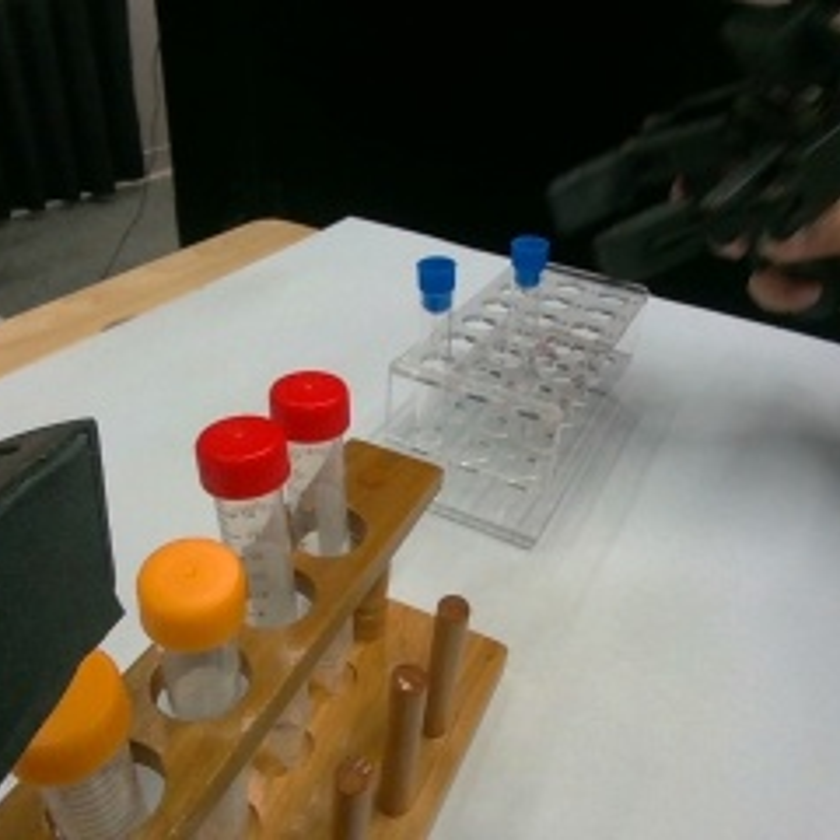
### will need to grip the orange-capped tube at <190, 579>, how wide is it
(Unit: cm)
1.6

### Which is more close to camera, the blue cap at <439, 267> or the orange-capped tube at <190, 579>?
orange-capped tube

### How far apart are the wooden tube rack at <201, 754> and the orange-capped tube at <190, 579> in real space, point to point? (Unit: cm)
4.2

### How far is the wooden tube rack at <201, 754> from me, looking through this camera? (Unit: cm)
16.0

